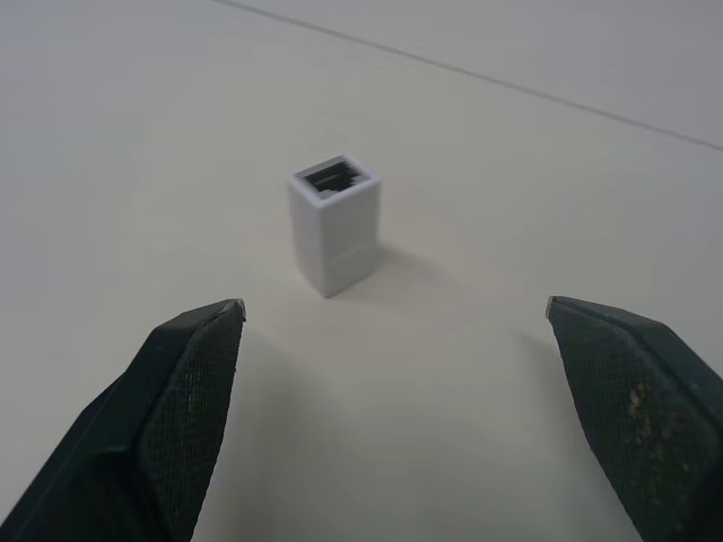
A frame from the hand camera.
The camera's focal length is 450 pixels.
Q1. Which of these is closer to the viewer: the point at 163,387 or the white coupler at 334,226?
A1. The point at 163,387

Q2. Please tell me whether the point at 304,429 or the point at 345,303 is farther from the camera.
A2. The point at 345,303

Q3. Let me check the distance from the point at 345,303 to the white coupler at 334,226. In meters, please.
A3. 0.029 m

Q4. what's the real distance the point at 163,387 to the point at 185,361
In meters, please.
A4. 0.007 m

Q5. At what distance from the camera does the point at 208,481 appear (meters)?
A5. 0.076 m

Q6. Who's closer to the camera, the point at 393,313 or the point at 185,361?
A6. The point at 185,361

